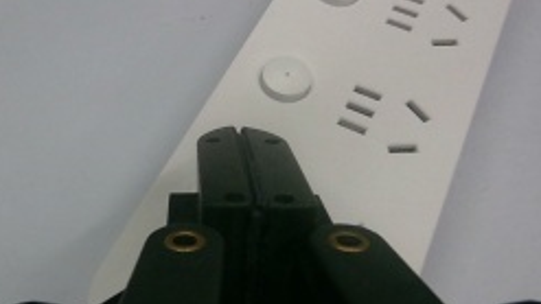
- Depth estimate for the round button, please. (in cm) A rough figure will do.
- 13cm
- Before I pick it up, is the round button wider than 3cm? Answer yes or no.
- no
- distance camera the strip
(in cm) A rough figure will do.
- 14cm
